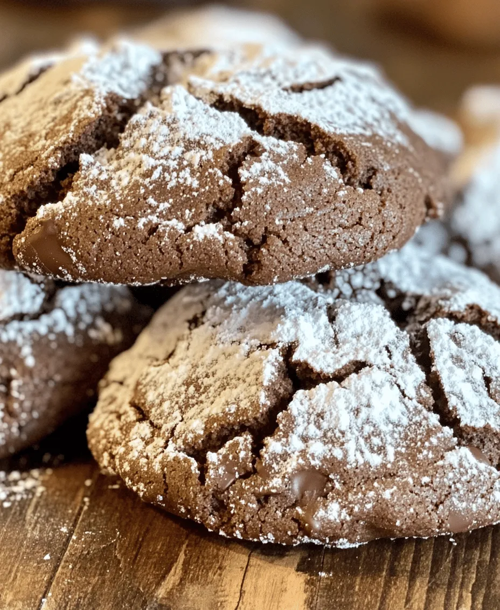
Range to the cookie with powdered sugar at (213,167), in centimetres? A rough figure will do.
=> Roughly 14 cm from the viewpoint.
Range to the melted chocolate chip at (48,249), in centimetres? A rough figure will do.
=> Roughly 14 cm from the viewpoint.
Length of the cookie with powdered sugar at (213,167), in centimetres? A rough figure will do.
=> It measures roughly 7 cm.
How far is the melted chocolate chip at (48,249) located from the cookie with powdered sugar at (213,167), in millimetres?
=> roughly 27 mm
